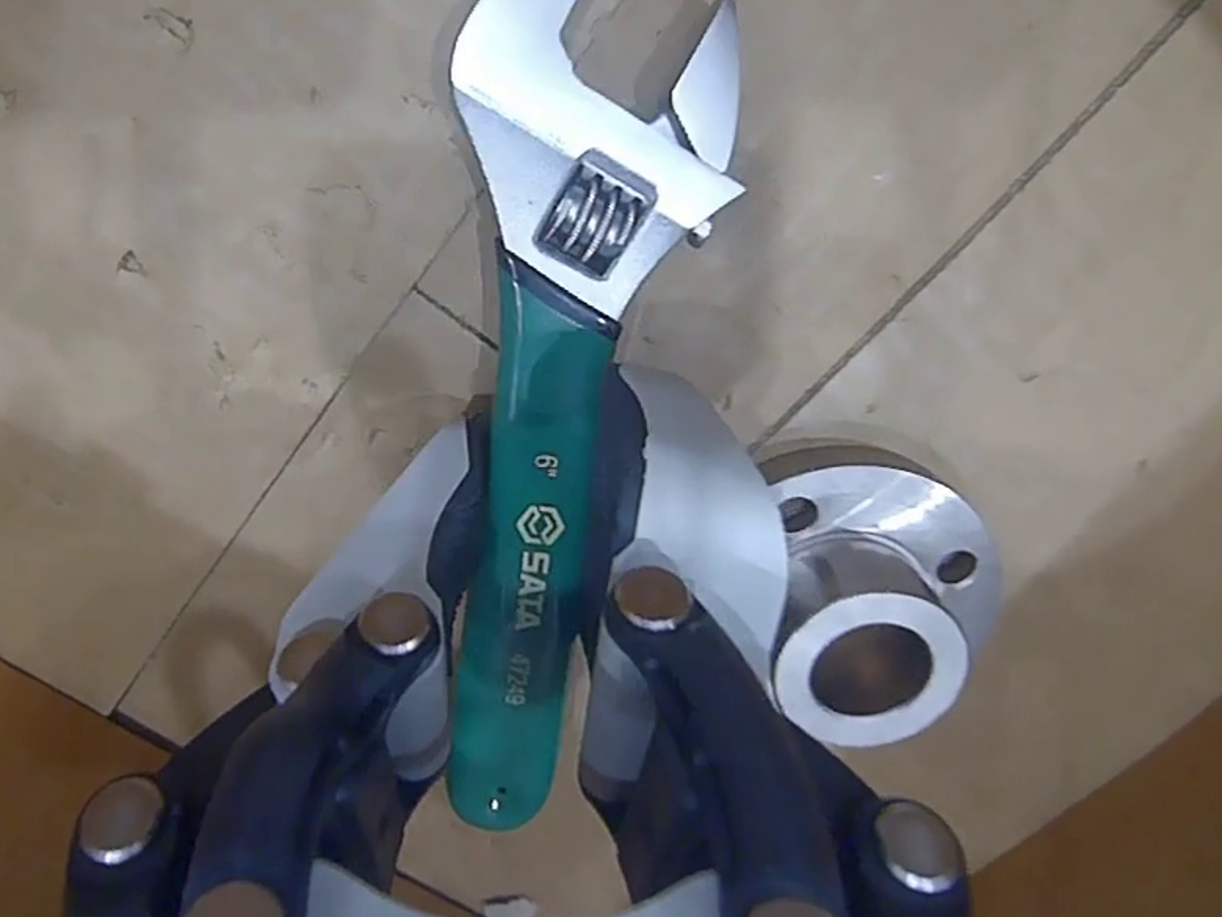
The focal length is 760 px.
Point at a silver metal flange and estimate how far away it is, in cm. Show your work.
Location: (895, 579)
Edge pixels: (876, 448), (895, 739)
Apparent size = √((895 − 876)² + (739 − 448)²) = 292 px
True size ≈ 4.5 cm
Depth = focal length × true size ÷ apparent size = 760 × 4.5 ÷ 292 = 11.7 cm
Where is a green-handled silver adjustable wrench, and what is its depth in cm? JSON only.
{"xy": [596, 193], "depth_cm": 9.9}
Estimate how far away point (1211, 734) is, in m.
0.132
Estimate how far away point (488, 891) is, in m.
0.163
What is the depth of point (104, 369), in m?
0.119
